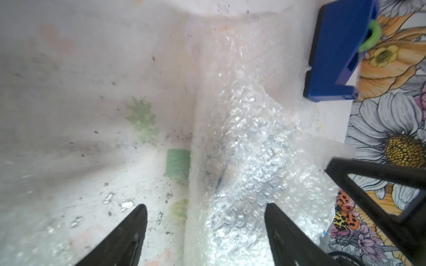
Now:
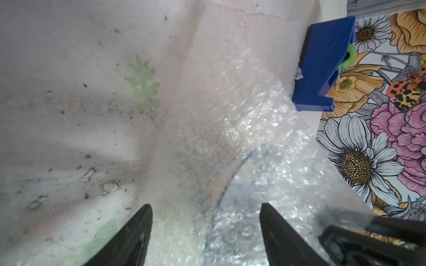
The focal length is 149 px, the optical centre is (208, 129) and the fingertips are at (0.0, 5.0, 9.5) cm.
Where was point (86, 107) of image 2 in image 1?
[99, 148]
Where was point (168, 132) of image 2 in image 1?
[170, 153]
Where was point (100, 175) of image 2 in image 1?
[117, 196]
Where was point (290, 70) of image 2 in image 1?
[294, 64]
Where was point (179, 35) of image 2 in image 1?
[168, 68]
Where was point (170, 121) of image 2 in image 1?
[170, 144]
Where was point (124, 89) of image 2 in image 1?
[126, 127]
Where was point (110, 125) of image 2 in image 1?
[119, 157]
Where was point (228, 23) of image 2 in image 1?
[216, 42]
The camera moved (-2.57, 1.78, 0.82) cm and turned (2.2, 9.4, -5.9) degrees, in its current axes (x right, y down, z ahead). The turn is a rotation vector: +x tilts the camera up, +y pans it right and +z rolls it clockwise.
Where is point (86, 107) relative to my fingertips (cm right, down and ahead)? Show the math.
Match in image 1: (99, 148)
Lens distortion: small, but non-square pixels can throw off triangulation
Depth ≈ 7.9 cm
Right of the camera = (x − centre x) × depth ÷ focal length = (86 − 208) × 7.9 ÷ 149 = -6.5 cm
Down from the camera = (y − centre y) × depth ÷ focal length = (107 − 129) × 7.9 ÷ 149 = -1.2 cm
From the fingertips = (right, down, depth) − fingertips = (-6.5, -1.2, 7.9) − (0.0, 5.0, 9.5) = (-6.5, -6.2, -1.6) cm
Between the fingers? no
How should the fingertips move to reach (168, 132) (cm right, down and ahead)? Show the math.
Match in image 1: (170, 153)
Lens distortion: small
With the camera's turn undone = (170, 153) rotated by (-2.2, -9.4, 5.9) degrees = (139, 155)
Disparity in x = 139 − 168 = -29 px
Pixels from centre = 139 − 208 = -69 px
Depth = (focal length × move right − pixels from centre × move ahead) ÷ disparity = (149 × (-2.57) − (-69) × 0.82) ÷ (-29) = (-382.93 − (-56.58)) ÷ (-29) = -326.35 ÷ (-29) = 11.3 cm
Right of the camera = (x − centre x) × depth ÷ focal length = (168 − 208) × 11.3 ÷ 149 = -3.0 cm
Down from the camera = (y − centre y) × depth ÷ focal length = (132 − 129) × 11.3 ÷ 149 = 0.2 cm
From the fingertips = (right, down, depth) − fingertips = (-3.0, 0.2, 11.3) − (0.0, 5.0, 9.5) = (-3.0, -4.8, 1.8) cm
Between the fingers? no
